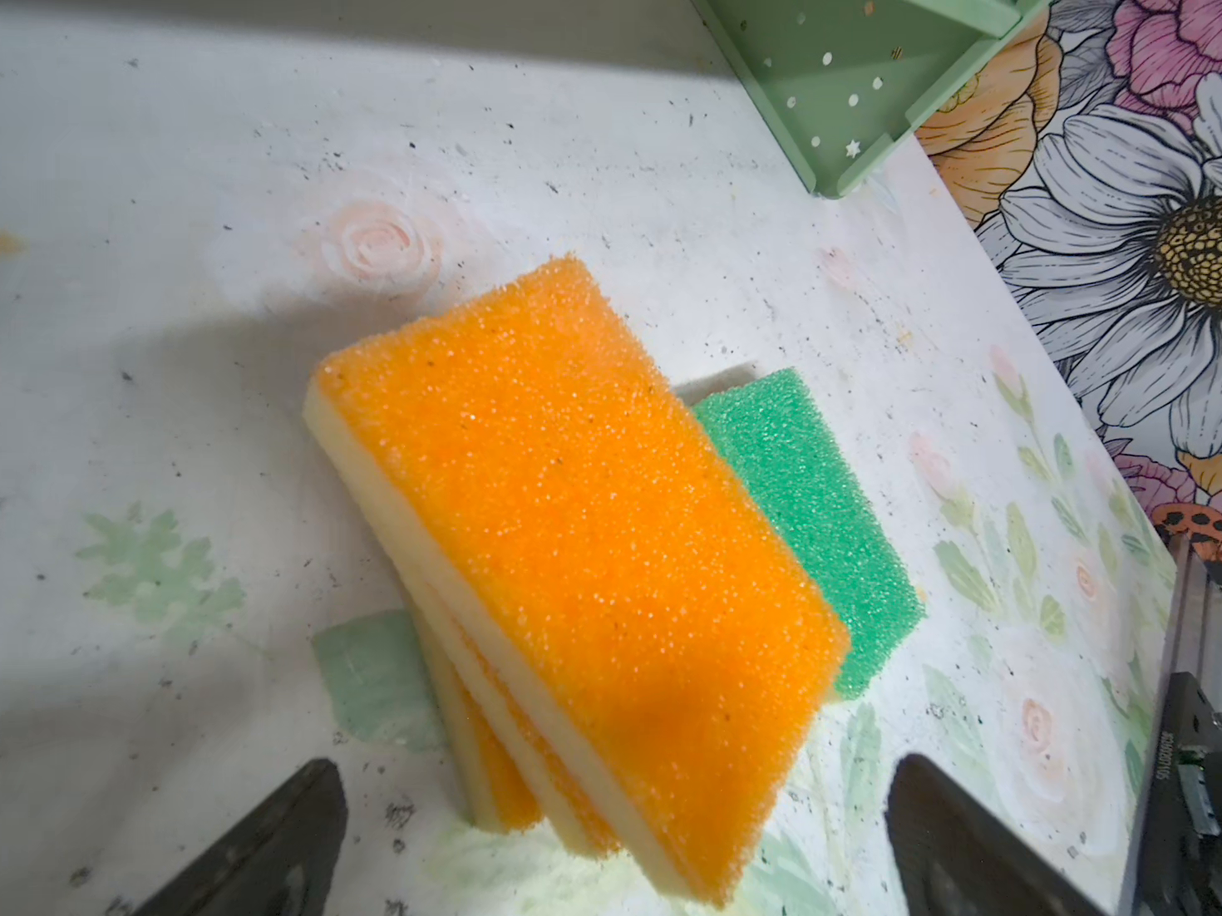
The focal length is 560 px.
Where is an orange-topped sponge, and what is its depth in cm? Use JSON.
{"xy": [532, 469], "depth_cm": 11.2}
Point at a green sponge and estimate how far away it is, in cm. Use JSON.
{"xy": [770, 435], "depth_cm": 23.0}
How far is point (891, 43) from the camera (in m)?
0.32
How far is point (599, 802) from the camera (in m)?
0.11
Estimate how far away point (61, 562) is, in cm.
11.9
